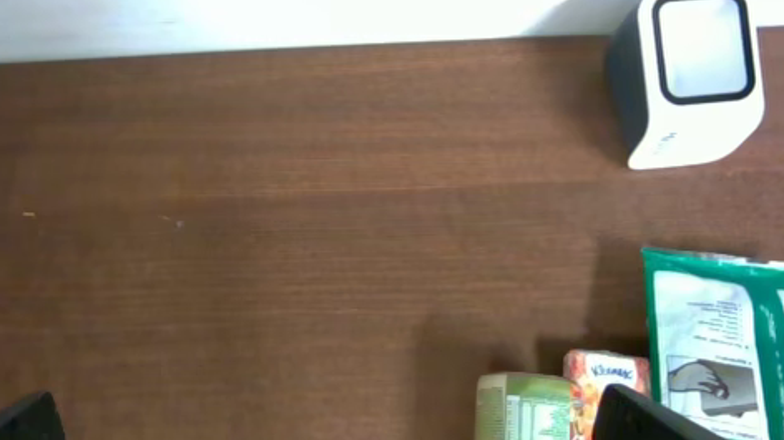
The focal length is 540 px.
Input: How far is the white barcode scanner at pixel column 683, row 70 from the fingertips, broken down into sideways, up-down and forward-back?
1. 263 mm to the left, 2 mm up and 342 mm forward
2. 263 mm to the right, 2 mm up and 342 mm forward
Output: 2
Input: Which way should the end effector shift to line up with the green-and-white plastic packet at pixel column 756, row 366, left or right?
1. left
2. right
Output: 2
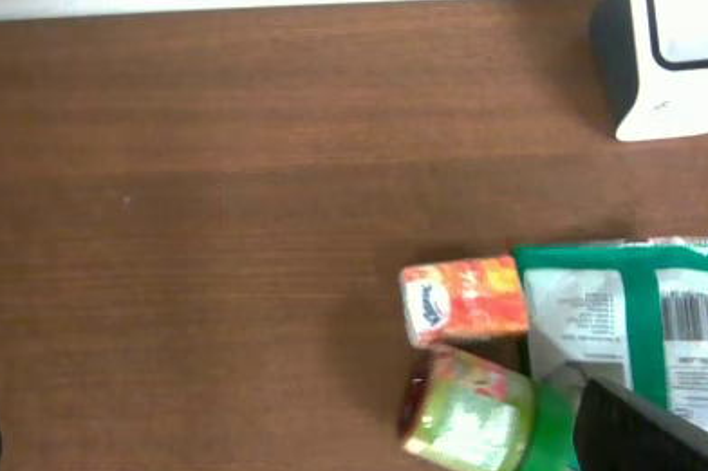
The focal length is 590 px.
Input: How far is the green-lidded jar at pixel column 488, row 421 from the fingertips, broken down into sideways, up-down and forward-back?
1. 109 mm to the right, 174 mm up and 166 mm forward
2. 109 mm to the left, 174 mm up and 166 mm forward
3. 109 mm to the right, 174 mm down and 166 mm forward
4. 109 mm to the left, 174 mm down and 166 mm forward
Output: 3
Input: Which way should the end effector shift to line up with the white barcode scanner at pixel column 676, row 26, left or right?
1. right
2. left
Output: 1
